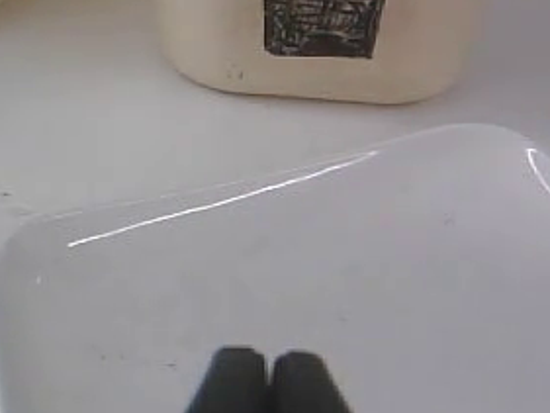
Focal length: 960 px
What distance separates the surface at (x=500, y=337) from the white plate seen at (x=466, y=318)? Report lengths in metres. They're about 0.014 metres apart.
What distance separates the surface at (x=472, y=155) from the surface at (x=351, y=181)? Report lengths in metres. They're about 0.061 metres apart.
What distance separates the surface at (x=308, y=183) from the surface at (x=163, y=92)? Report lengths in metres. They're about 0.102 metres apart.
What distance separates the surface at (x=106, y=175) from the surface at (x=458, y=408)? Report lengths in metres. They're about 0.183 metres apart.
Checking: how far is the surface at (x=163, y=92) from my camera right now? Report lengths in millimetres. Approximately 476 millimetres.
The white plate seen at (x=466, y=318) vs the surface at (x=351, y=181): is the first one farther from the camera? No.
